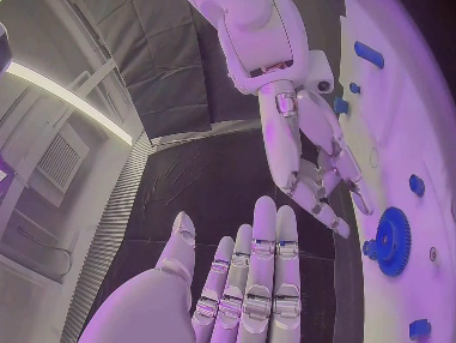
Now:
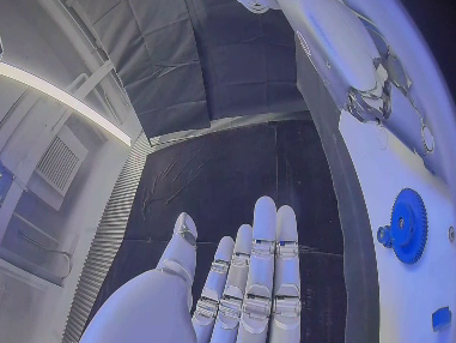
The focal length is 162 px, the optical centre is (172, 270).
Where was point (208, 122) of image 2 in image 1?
[209, 125]
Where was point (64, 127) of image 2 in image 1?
[65, 125]
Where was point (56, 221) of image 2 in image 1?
[57, 218]
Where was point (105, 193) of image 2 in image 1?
[106, 192]
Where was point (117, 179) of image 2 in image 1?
[118, 178]
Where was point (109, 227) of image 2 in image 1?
[109, 225]
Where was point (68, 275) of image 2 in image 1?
[68, 272]
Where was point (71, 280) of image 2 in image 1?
[70, 277]
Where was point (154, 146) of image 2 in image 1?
[155, 147]
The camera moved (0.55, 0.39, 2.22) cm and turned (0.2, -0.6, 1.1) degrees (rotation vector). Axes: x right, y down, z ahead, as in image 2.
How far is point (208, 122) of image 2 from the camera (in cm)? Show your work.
Same point in image 1: (209, 125)
Lens distortion: too large to triangulate
Depth ≈ 113.9 cm
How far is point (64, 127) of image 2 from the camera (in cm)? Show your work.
Same point in image 1: (65, 125)
Lens distortion: too large to triangulate
Depth ≈ 153.9 cm
